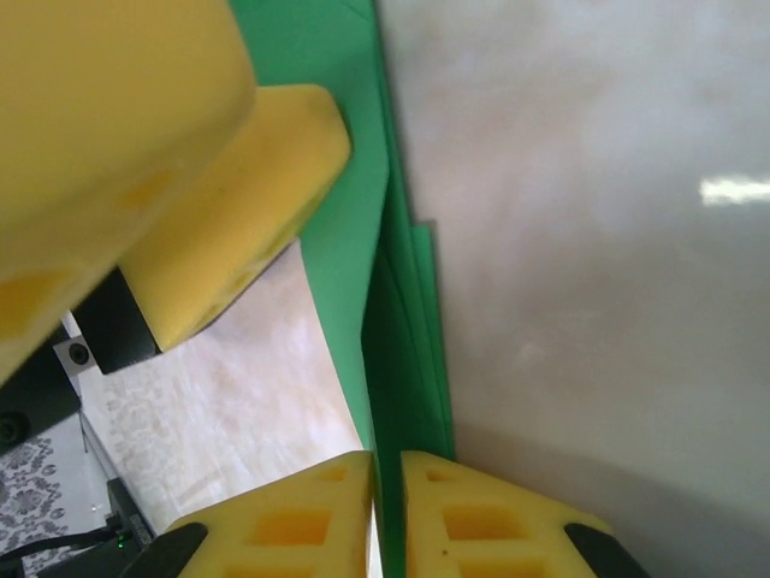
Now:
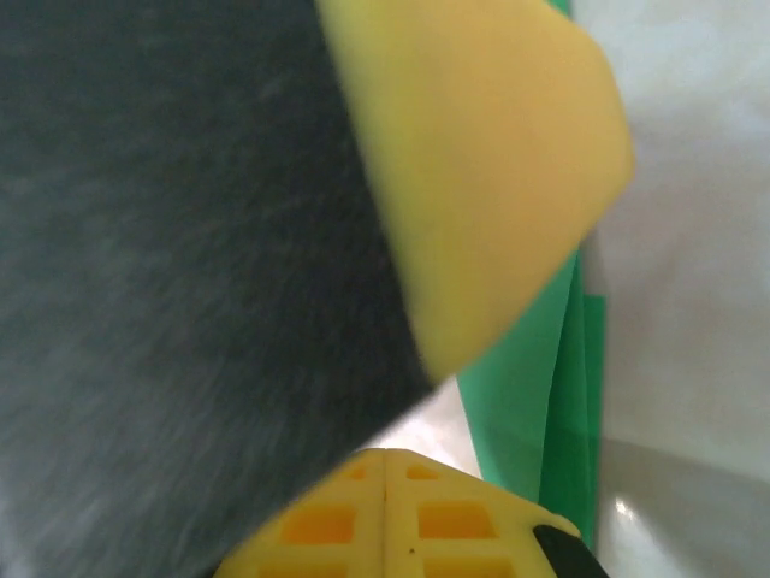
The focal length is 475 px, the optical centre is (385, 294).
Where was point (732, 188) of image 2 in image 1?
[566, 94]
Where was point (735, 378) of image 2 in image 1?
[575, 326]
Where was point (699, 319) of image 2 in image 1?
[540, 258]
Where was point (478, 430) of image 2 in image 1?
[351, 388]
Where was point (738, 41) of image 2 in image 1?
out of view
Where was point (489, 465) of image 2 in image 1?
[363, 424]
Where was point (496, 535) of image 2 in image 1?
on the gripper
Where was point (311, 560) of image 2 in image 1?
on the gripper
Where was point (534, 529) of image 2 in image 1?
on the gripper
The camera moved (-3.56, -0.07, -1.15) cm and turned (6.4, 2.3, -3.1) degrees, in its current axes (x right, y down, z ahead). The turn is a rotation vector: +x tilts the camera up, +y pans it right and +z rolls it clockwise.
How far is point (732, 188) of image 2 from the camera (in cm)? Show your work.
Same point in image 1: (566, 94)
Lens distortion: small
With the camera's turn undone = (566, 94) rotated by (-6.4, -2.3, 3.1) degrees = (547, 165)
Disparity in x = 547 − 732 = -185 px
Pixels from centre = 547 − 385 = 162 px
Depth = (focal length × move right − pixels from centre × move ahead) / disparity = (475 × (-3.56) − 162 × (-1.15)) / (-185) = (-1691 − (-186.3)) / (-185) = -1504.7 / (-185) = 8.1 cm
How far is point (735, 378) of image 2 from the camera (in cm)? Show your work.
Same point in image 1: (575, 326)
Lens distortion: small
With the camera's turn undone = (575, 326) rotated by (-6.4, -2.3, 3.1) degrees = (552, 389)
Disparity in x = 552 − 735 = -183 px
Pixels from centre = 552 − 385 = 167 px
Depth = (focal length × move right − pixels from centre × move ahead) / disparity = (475 × (-3.56) − 167 × (-1.15)) / (-183) = (-1691 − (-192.05)) / (-183) = -1498.95 / (-183) = 8.2 cm
